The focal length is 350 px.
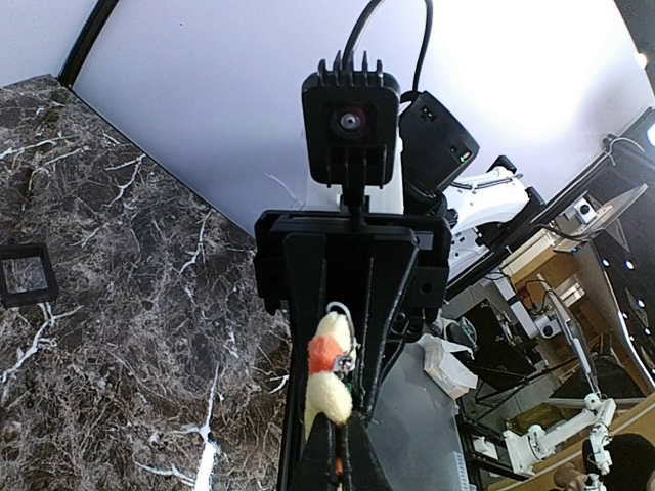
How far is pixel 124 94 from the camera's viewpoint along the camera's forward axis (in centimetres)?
60.1

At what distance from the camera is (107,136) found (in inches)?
21.61

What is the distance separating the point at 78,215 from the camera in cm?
40.8

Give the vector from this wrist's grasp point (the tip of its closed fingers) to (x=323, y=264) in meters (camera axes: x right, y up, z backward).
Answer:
(-0.002, 0.045, -0.055)

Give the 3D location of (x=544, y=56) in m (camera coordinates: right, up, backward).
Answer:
(0.446, 0.375, -0.540)

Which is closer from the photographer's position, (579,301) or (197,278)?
(197,278)

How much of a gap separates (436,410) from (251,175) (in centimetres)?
69.5

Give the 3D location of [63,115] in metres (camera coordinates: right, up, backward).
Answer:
(-0.468, 0.231, -0.485)

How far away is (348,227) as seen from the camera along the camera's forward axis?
0.168 m

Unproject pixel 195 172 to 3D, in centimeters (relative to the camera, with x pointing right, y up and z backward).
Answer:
(-26.4, 14.7, -68.8)

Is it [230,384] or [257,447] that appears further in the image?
[230,384]

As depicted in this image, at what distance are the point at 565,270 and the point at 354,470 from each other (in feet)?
18.681

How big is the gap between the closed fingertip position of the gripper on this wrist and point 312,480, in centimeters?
3.1

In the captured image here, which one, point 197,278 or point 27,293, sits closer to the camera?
point 27,293

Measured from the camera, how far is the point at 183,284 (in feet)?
1.608

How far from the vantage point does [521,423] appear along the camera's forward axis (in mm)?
2816

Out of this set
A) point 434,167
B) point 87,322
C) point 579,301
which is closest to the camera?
point 434,167

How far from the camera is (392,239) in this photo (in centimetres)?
15.7

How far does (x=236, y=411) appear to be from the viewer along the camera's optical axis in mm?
411

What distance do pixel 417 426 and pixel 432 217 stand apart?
25.64 inches

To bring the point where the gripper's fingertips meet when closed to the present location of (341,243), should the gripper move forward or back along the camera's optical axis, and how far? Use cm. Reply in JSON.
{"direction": "forward", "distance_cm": 7.2}

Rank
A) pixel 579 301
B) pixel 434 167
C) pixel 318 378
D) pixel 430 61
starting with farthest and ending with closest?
pixel 579 301, pixel 430 61, pixel 434 167, pixel 318 378

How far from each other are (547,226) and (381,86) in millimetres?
769

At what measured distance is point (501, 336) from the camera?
122.41 inches

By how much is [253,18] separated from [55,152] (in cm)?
40.9

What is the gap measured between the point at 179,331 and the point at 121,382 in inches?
4.62

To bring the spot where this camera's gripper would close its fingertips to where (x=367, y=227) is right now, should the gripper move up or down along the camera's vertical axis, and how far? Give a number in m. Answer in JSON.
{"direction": "up", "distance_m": 0.061}
